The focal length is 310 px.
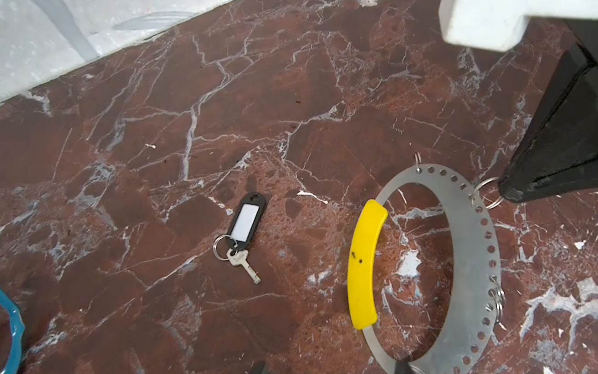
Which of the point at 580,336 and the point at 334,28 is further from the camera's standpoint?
the point at 334,28

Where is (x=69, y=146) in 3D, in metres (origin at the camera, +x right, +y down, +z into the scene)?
(-0.226, -0.037, 0.339)

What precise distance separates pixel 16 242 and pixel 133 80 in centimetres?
18.3

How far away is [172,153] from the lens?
1.011 ft

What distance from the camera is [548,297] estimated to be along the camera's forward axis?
18.7cm

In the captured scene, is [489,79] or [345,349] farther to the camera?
[489,79]

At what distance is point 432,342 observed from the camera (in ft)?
0.622

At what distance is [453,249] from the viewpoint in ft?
0.677

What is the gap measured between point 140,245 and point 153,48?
0.773ft

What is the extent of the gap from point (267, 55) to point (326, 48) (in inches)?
2.55

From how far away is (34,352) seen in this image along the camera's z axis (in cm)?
24.2

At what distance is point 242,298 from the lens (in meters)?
0.230

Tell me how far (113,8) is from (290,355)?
1.389ft

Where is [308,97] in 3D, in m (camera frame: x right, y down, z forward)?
(0.011, -0.081, 0.311)

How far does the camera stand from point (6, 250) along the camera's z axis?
0.956 ft

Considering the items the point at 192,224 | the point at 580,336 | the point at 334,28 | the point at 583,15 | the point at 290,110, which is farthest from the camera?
the point at 334,28

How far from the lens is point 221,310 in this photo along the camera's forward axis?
0.228 meters

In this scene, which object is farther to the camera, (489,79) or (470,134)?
(489,79)

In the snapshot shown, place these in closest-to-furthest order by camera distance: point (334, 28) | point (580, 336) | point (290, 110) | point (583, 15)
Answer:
point (583, 15), point (580, 336), point (290, 110), point (334, 28)

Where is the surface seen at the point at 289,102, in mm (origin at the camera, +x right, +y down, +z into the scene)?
(-8, -77, 312)

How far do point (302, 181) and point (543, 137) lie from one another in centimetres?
17.0

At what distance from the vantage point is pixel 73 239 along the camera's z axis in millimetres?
284

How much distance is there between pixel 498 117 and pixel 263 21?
10.81 inches
